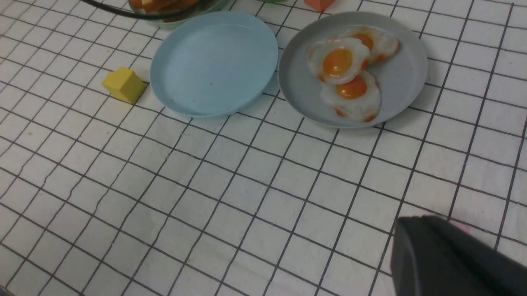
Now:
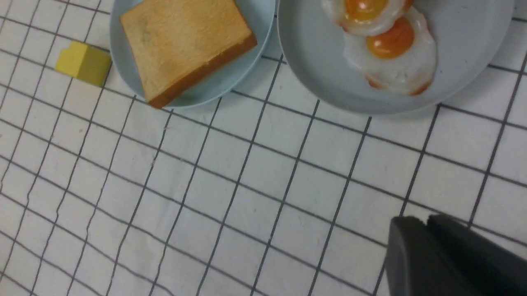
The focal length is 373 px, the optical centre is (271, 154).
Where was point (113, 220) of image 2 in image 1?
[124, 197]
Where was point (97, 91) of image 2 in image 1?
[128, 107]
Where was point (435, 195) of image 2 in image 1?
[379, 182]
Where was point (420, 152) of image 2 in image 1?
[369, 156]
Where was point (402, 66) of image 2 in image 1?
[358, 103]
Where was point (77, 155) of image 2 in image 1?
[100, 150]
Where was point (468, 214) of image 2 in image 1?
[401, 195]
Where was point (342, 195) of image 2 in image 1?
[314, 182]
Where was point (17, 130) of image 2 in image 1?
[48, 130]
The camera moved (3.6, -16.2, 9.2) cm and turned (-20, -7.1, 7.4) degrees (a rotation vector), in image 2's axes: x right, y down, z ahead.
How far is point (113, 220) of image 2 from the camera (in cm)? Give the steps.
Same point in image 1: (124, 197)
Lens distortion: small
With the camera's turn undone = (124, 197) rotated by (20, 7.1, -7.4) degrees = (172, 82)
Shift in y = 82 − 220 = -138 px
Pixels from centre = 82 − 154 = -72 px
Depth = (focal length × move down − pixels from centre × move ahead) / shift = (373 × (-16.2) − (-72) × 9.2) / (-138) = (-6042.6 − (-662.4)) / (-138) = -5380.2 / (-138) = 39.0 cm
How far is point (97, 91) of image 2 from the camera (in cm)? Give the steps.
Same point in image 1: (128, 107)
Lens distortion: small
With the camera's turn undone = (128, 107) rotated by (20, 7.1, -7.4) degrees = (154, -14)
Shift in y = -14 − 91 = -105 px
Pixels from centre = -14 − 154 = -168 px
Depth = (focal length × move down − pixels from centre × move ahead) / shift = (373 × (-16.2) − (-168) × 9.2) / (-105) = (-6042.6 − (-1545.6)) / (-105) = -4497 / (-105) = 42.8 cm
